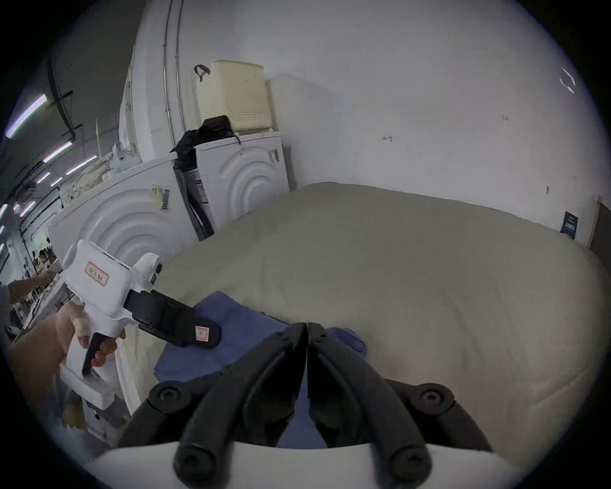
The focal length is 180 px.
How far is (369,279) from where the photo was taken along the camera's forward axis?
1.030 feet

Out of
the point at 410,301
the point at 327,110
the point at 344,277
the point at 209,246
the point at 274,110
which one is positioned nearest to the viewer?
the point at 410,301

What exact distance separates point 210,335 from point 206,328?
0.036 ft

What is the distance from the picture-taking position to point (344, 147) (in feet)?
2.979

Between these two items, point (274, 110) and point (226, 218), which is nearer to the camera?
point (226, 218)

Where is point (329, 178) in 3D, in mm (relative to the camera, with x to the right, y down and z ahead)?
(148, -413, 1063)

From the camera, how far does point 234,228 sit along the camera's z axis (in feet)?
1.990

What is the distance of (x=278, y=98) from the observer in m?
0.924

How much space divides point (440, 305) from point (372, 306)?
0.384 feet

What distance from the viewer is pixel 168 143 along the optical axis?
1.041 meters

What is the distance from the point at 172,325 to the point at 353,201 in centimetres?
68.2

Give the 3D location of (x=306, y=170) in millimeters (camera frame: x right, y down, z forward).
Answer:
(5, -492, 1125)

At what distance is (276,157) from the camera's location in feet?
3.138

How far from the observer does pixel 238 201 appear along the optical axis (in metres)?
0.804

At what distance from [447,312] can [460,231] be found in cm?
32.1

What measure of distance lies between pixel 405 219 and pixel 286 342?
54.5cm

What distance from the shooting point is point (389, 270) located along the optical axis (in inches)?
12.74

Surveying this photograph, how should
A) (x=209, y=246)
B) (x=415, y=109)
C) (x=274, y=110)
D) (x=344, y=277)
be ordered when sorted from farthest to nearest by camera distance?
(x=274, y=110)
(x=415, y=109)
(x=209, y=246)
(x=344, y=277)

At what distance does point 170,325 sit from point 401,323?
1.006ft

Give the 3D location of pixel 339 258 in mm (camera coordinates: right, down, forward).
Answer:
(73, 30, 379)

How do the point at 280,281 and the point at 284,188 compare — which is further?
the point at 284,188

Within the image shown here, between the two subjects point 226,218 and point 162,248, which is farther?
point 226,218

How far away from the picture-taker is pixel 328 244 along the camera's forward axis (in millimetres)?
435
